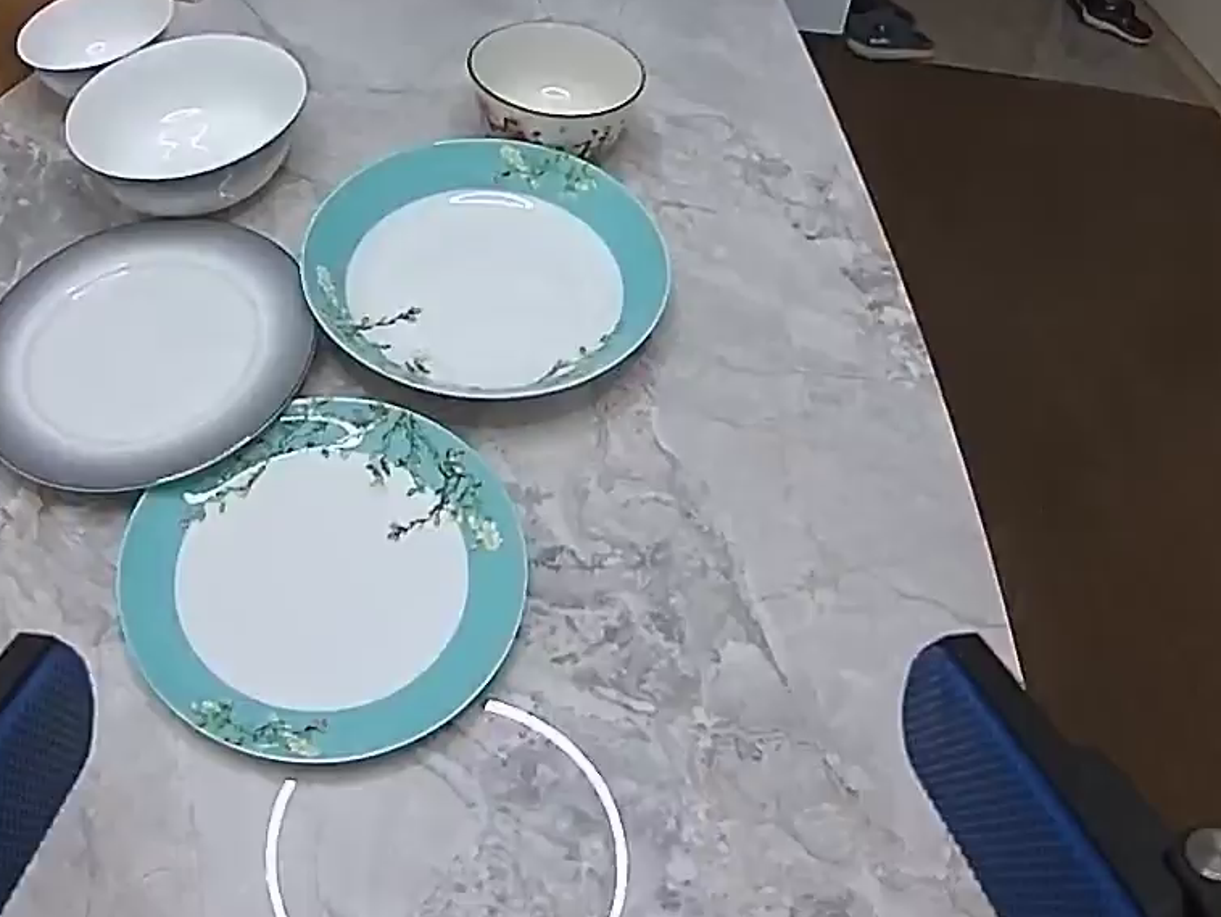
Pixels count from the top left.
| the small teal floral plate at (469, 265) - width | 8.3 inches. |
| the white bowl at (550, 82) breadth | 4.5 inches. |
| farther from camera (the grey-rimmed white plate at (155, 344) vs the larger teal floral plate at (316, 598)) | The grey-rimmed white plate. |
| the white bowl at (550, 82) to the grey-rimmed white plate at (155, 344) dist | 12.0 inches. |
